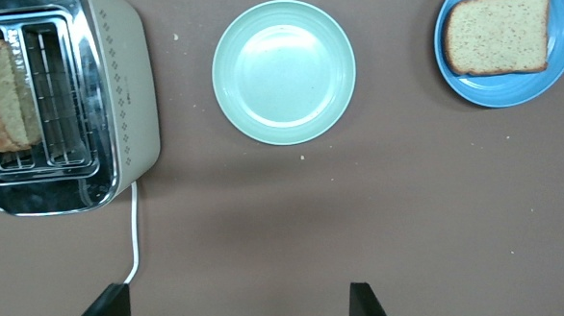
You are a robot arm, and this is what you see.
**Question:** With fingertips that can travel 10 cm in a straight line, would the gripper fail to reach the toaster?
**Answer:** yes

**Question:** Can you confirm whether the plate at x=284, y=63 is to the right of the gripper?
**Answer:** yes

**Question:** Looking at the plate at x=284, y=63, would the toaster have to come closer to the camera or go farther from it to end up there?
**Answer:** farther

